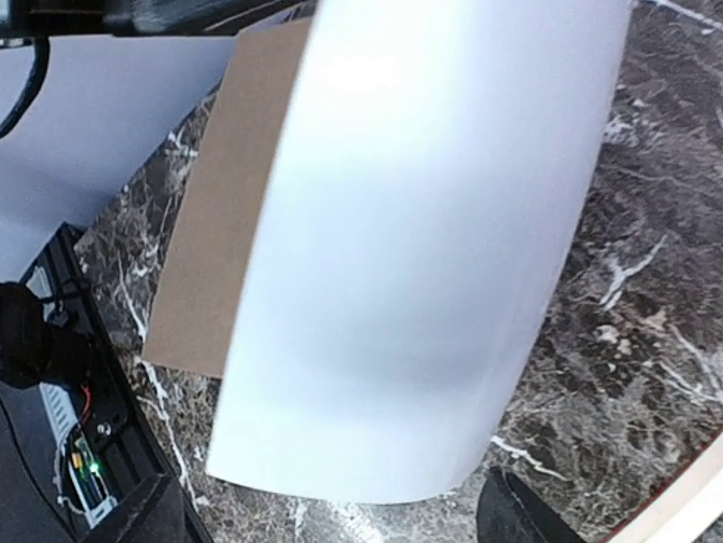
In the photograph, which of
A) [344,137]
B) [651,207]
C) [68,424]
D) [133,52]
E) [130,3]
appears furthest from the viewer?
[133,52]

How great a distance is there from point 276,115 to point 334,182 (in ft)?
1.290

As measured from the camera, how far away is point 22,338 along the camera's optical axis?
37.4 cm

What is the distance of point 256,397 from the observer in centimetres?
15.2

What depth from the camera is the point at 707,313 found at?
28.5 centimetres

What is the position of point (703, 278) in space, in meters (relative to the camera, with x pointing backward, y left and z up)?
(-0.293, -0.234, -0.007)

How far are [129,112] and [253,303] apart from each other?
51.6 centimetres

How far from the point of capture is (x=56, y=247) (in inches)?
22.78

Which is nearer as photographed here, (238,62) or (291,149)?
(291,149)

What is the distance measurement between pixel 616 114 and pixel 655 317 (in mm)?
164

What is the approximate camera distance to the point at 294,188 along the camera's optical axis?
5.02 inches

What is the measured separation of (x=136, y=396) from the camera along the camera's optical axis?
0.443 meters

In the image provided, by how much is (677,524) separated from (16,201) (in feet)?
2.406

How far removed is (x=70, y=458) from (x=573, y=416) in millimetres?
479

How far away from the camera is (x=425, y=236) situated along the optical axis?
13.5cm

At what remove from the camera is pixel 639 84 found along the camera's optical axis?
1.157ft

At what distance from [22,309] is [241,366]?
35.6cm

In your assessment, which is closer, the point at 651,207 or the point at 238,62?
the point at 651,207

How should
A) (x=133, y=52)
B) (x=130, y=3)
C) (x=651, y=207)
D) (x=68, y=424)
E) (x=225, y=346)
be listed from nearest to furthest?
(x=130, y=3), (x=651, y=207), (x=225, y=346), (x=68, y=424), (x=133, y=52)

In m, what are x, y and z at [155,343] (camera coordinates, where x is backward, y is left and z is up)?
(-0.449, 0.194, -0.069)

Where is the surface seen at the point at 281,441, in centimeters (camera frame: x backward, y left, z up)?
(-16.0, 2.6, -5.7)

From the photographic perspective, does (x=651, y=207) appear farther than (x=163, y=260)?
No

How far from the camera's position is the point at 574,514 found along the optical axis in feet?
0.916
